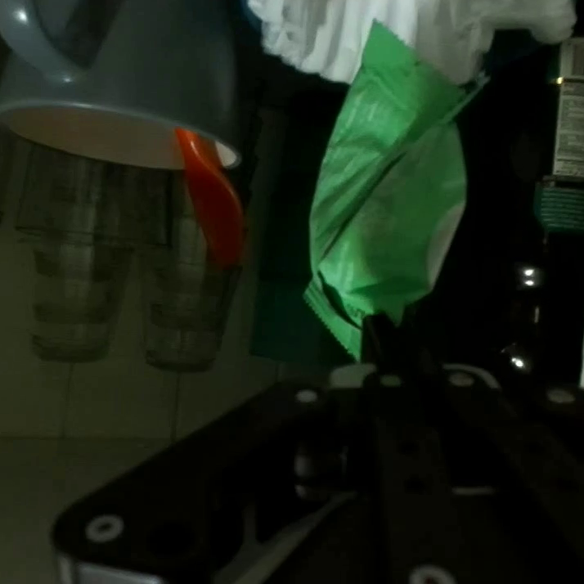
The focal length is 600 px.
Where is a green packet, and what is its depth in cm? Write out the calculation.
Position in the image: (393, 176)
Endpoints: (339, 340), (434, 68)
Size in the image = sqrt((434 - 339)^2 + (340 - 68)^2) = 288 px
Real size: about 7.5 cm
Depth = focal length * real size / size in the image = 600 * 7.5 / 288 = 15.6 cm
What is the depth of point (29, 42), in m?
0.179
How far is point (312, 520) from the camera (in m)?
0.119
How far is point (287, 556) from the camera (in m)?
0.084
